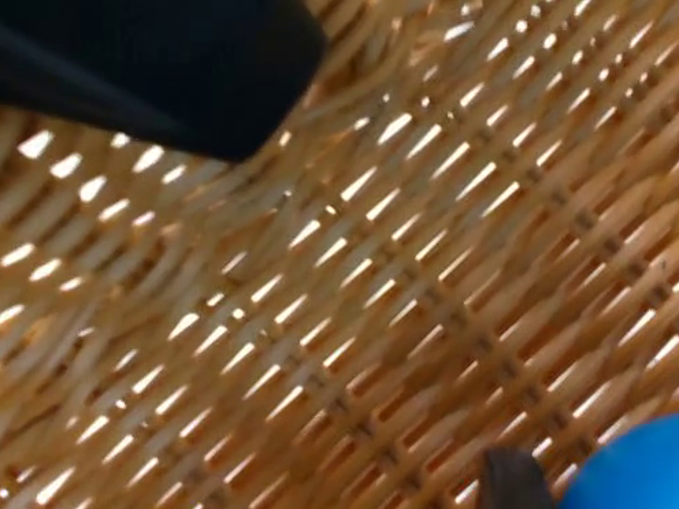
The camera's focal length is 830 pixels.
The range from the camera to point (x=471, y=430) is 5.4 inches.
The camera is separated from point (x=0, y=21) by 3.2 inches.
Point (x=240, y=45) sits 4.0 inches from the camera.
Judging by eye, point (x=75, y=71) is 3.6 inches from the camera.
Seen from the camera, point (x=520, y=463) lies at a depth of 4.3 inches.
In camera coordinates, point (x=36, y=28) has a depth of 3.3 inches.
